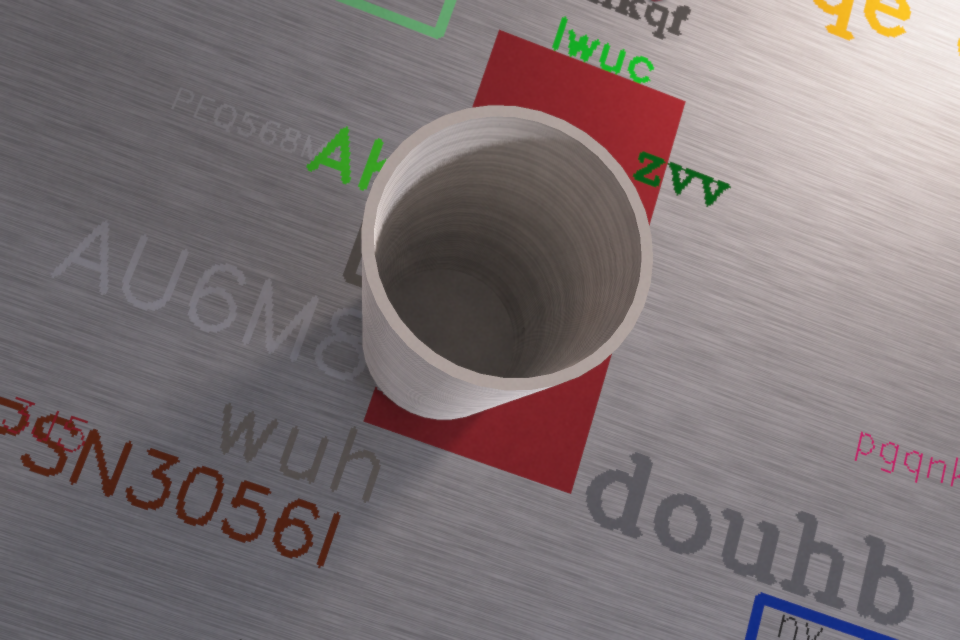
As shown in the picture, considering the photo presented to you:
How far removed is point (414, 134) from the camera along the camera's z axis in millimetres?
326

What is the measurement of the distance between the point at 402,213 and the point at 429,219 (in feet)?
0.071

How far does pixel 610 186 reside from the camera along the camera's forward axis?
337 mm

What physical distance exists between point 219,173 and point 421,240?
0.075m

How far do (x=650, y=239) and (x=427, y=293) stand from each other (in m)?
0.109

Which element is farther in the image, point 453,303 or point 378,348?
point 453,303

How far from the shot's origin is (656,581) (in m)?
0.416

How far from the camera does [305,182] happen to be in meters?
0.427

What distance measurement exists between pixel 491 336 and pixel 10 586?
0.162 meters

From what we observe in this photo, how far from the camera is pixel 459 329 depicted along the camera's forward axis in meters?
0.420

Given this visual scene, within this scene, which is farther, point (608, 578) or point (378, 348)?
point (608, 578)

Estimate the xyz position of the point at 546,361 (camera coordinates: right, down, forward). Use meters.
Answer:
(0.019, 0.012, 0.374)

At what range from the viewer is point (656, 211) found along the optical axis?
1.469 ft

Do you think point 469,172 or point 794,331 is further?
point 794,331

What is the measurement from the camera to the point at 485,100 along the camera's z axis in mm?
446

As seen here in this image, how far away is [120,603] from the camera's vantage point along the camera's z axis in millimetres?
385

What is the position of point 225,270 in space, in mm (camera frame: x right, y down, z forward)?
(-80, -16, 415)

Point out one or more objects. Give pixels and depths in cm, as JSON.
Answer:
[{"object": "cup", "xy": [498, 261], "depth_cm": 40.8}]
